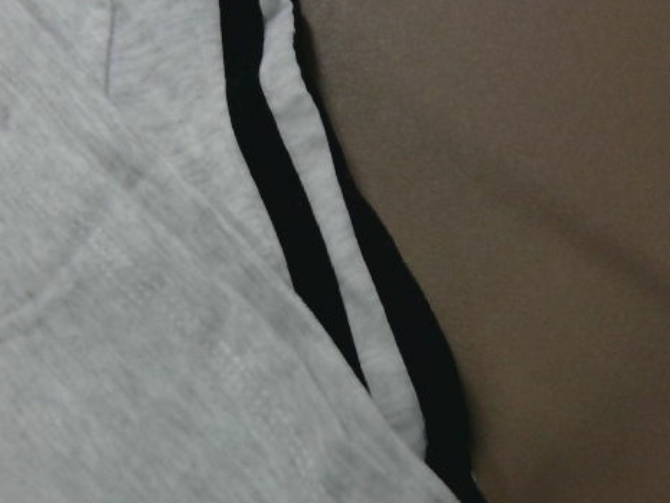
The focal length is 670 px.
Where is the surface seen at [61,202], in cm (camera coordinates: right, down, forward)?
(-7.3, -1.3, 17.9)

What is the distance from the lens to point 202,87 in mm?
177

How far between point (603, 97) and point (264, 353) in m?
0.104

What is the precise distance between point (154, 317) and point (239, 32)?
7.8 cm

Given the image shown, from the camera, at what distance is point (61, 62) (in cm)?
18.4

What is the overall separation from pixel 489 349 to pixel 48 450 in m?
0.114

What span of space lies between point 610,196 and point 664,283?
2.3 cm

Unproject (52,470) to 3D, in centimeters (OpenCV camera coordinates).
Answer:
(-7.2, 5.6, 17.0)

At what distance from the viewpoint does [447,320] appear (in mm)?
161

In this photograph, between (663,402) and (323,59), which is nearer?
(663,402)

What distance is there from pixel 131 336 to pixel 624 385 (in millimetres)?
120

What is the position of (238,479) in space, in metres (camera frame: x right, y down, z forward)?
(-0.023, 0.055, 0.162)

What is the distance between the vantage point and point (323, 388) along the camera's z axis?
0.160 meters

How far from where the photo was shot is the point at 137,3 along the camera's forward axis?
0.183m

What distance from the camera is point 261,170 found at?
0.171 metres

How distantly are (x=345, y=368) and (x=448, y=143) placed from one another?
0.201 ft

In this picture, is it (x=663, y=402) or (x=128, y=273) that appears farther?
(x=128, y=273)

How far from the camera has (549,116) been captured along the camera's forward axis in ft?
0.535

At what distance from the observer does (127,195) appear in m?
0.176

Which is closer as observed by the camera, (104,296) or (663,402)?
(663,402)

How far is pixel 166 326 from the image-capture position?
17.0 cm
